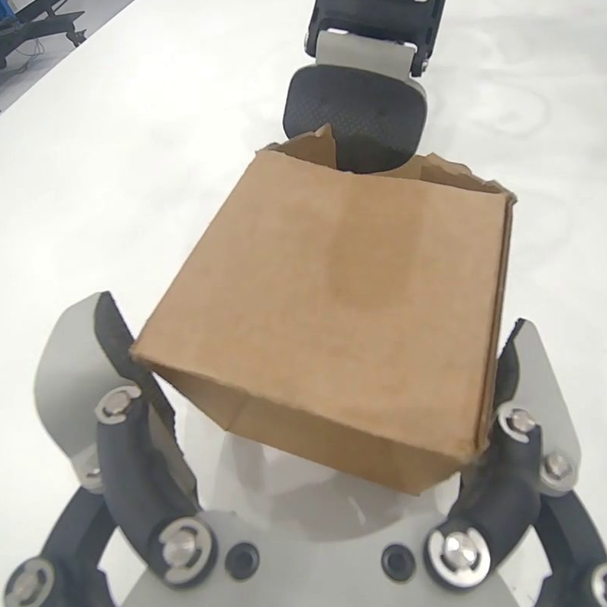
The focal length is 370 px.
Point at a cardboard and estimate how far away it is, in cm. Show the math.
Position in the image: (331, 319)
Endpoints: (196, 246), (496, 351)
Span in pixels = √((496 - 196)² + (351 - 246)²) = 318 px
Real span ≈ 8.3 cm
Distance from the camera = focal length · real span / span in pixels = 370 · 8.3 / 318 = 9.7 cm
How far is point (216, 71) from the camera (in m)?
0.319
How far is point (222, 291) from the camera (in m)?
0.095
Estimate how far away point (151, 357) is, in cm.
8.6
